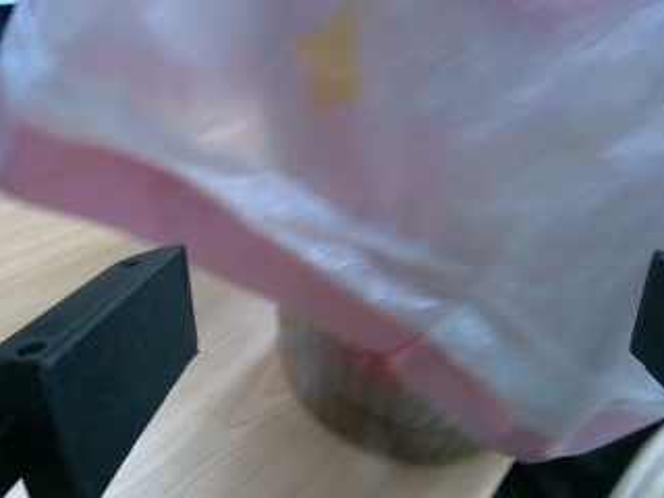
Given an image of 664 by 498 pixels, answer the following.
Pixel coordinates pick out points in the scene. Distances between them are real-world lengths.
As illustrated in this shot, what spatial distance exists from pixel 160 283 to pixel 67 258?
0.294 meters

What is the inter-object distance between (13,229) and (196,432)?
0.217 meters

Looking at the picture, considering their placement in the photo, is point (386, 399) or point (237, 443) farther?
point (237, 443)

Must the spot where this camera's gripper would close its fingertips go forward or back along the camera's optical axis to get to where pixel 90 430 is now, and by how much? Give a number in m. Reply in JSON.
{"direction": "back", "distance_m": 0.050}

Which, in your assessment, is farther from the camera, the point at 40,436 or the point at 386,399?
the point at 386,399

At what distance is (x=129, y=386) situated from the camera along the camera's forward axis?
0.070 meters

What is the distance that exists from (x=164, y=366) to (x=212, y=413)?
0.627ft

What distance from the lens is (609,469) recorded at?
0.236 meters

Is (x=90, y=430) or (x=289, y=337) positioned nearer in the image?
(x=90, y=430)

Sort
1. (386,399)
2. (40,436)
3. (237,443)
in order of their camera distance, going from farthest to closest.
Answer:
(237,443) > (386,399) > (40,436)

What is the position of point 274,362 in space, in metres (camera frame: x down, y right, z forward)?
(0.069, -0.034, 0.278)

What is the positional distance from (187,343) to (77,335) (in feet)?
0.089

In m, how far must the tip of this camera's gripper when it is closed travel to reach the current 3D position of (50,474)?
0.079

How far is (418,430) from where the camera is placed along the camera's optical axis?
0.223 meters

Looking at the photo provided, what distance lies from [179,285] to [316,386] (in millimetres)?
176

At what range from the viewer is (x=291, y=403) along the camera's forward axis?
26.0cm

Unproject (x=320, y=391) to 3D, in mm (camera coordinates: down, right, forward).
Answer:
(76, -6, 243)

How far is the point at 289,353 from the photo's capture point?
0.853 feet

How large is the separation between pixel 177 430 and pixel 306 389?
0.229 feet

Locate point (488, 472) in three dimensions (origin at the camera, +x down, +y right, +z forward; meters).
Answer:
(0.121, 0.085, 0.236)

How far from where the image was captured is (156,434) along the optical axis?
0.242 m

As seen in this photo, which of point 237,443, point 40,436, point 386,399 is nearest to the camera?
point 40,436

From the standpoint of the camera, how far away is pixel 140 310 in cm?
7.2

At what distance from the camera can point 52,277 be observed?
12.39 inches

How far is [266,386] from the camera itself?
266mm

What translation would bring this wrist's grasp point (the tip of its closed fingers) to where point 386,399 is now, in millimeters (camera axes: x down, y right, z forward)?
(65, 7, 103)
